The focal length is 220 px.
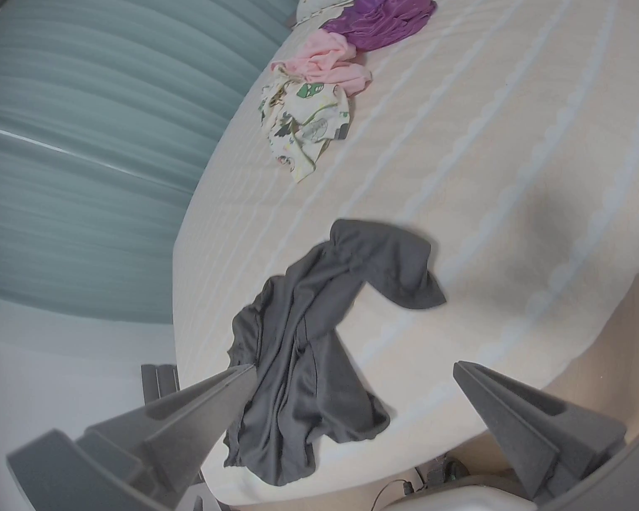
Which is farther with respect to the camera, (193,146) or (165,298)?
(165,298)

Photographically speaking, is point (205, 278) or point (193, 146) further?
point (193, 146)

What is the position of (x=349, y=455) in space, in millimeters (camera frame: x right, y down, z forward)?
(29, 239, 198)

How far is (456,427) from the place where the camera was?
13.7 centimetres

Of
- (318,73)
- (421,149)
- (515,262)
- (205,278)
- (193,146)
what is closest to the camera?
(515,262)

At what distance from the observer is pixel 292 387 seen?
0.25m

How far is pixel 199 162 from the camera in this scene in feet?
4.64

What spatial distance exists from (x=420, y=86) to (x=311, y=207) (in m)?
0.24

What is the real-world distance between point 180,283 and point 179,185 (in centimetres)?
87.1

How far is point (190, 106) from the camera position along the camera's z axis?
1.14 metres

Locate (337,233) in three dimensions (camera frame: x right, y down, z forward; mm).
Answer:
(17, -22, 210)

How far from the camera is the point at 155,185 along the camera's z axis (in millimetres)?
1354

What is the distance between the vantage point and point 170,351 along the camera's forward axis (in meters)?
2.03

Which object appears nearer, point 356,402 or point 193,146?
point 356,402

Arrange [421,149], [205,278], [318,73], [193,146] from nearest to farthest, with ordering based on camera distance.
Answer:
1. [421,149]
2. [318,73]
3. [205,278]
4. [193,146]

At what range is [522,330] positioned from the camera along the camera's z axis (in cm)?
12.0

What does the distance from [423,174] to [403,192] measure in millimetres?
30

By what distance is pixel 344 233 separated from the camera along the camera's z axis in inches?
8.09

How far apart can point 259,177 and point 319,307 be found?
38.6 cm

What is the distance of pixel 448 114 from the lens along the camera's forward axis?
200 mm

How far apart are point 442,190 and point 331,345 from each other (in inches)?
8.26

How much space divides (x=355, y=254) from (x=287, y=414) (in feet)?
0.75

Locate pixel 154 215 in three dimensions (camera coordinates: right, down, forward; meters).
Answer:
(-1.304, -0.314, 1.488)
